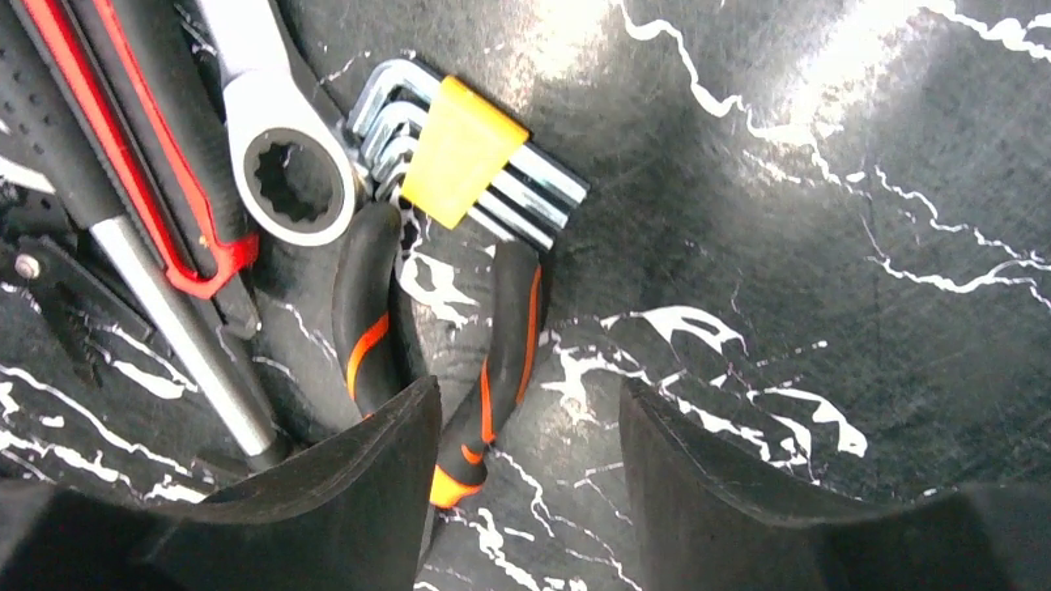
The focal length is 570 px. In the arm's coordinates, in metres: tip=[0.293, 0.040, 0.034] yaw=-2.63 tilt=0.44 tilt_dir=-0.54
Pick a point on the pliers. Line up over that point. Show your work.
Pliers: at (366, 345)
Going straight down, the gripper lands at: (535, 373)
Offset right in the image ≈ -0.048 m
Offset up in the image ≈ 0.004 m
Image right, in the arm's axes = (cos(yaw), sin(yaw)) = (cos(-2.63), sin(-2.63)) = (-0.872, -0.490)
Image up, in the arm's axes = (-sin(yaw), cos(yaw)) = (0.490, -0.872)
Move = offset right × image right + offset up × image up = -0.048 × (-0.872, -0.490) + 0.004 × (0.490, -0.872) = (0.044, 0.020) m
New position = tip + move = (0.293, 0.040) + (0.044, 0.020) = (0.337, 0.060) m
Distance to move = √(0.044² + 0.020²) = 0.048 m
Lined up before the move (within 0.02 m)? 0.048 ≥ 0.02, so no
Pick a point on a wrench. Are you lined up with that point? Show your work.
Wrench: at (283, 113)
Going straight down, the gripper lands at: (535, 373)
Offset right in the image ≈ -0.064 m
Offset up in the image ≈ 0.066 m
Image right, in the arm's axes = (cos(yaw), sin(yaw)) = (cos(-2.63), sin(-2.63)) = (-0.872, -0.490)
Image up, in the arm's axes = (-sin(yaw), cos(yaw)) = (0.490, -0.872)
Move = offset right × image right + offset up × image up = -0.064 × (-0.872, -0.490) + 0.066 × (0.490, -0.872) = (0.088, -0.026) m
New position = tip + move = (0.293, 0.040) + (0.088, -0.026) = (0.381, 0.014) m
Distance to move = √(0.088² + (-0.026)²) = 0.092 m
Lined up (within 0.02 m)? 0.092 ≥ 0.02, so no
